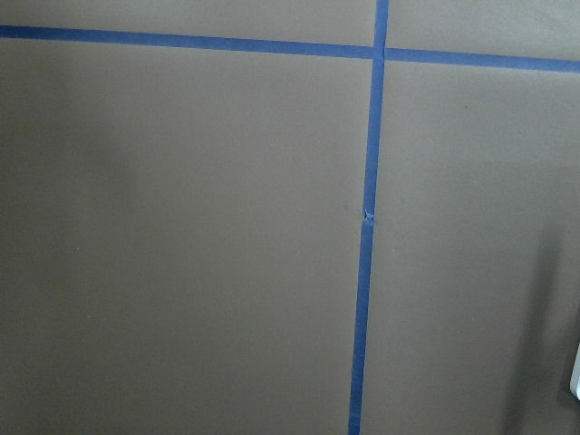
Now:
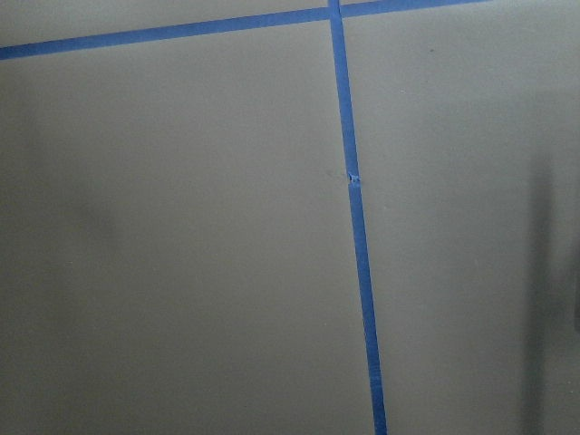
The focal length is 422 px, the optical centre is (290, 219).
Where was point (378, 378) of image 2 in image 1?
[357, 415]
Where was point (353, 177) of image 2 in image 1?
[368, 215]
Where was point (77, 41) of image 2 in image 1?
[124, 35]
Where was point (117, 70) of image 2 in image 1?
[158, 70]
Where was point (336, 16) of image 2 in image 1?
[380, 57]
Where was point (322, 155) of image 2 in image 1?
[341, 188]
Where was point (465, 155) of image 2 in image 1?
[480, 213]
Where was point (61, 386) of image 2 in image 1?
[45, 368]
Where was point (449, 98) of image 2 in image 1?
[475, 155]
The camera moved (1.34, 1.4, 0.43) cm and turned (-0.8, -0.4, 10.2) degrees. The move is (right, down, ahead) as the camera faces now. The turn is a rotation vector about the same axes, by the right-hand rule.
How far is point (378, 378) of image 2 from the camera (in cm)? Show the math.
In image 1: (357, 415)
Lens distortion: small
Corrected for the turn = (357, 415) rotated by (0.8, 0.4, -10.2) degrees = (393, 393)
Shift in x = 393 - 378 = 15 px
Pixels from centre = 393 - 290 = 103 px
Depth = (focal length * move right - pixels from centre * move ahead) / shift = (422 * 1.34 - 103 * 0.43) / 15 = (565.48 - 44.29) / 15 = 521.19 / 15 = 34.7 cm
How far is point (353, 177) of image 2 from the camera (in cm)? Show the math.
In image 1: (368, 215)
Lens distortion: small
Corrected for the turn = (368, 215) rotated by (0.8, 0.4, -10.2) degrees = (369, 195)
Shift in y = 195 - 177 = 18 px
Pixels from centre = 195 - 219 = -24 px
Depth = (focal length * move down - pixels from centre * move ahead) / shift = (422 * 1.4 - (-24) * 0.43) / 18 = (590.8 - (-10.32)) / 18 = 601.12 / 18 = 33.4 cm
